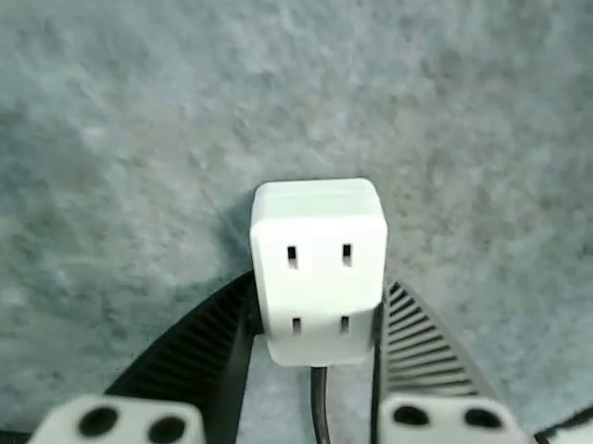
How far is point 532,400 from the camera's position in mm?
177

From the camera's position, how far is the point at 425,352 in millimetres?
90

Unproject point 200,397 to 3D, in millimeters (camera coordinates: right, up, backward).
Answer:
(-18, -35, -83)

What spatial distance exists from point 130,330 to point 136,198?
4.1 centimetres

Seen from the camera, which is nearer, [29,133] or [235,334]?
[29,133]

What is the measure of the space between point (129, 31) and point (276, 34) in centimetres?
2.5

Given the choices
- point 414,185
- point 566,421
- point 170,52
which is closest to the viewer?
point 170,52

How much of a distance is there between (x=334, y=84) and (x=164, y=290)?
64mm

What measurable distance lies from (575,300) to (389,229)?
80 mm

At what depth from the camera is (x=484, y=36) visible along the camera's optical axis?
8.1cm

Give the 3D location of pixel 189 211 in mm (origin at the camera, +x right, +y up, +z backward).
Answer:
(-23, 2, -93)

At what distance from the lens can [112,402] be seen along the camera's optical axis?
7.5cm

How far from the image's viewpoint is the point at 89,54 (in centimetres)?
7.1

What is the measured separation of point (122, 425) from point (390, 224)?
7.2 centimetres

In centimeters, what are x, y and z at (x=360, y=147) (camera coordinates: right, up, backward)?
(1.4, 1.6, -9.1)

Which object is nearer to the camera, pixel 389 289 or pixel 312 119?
pixel 312 119

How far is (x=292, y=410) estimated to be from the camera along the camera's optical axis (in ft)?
0.487

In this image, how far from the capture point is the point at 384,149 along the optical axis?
9.2cm

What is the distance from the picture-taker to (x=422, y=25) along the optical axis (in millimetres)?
78

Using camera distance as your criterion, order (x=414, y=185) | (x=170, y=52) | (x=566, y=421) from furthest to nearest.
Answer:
1. (x=566, y=421)
2. (x=414, y=185)
3. (x=170, y=52)

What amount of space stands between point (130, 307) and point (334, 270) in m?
0.052

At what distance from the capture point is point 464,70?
8.5cm

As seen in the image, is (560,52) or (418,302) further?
(418,302)
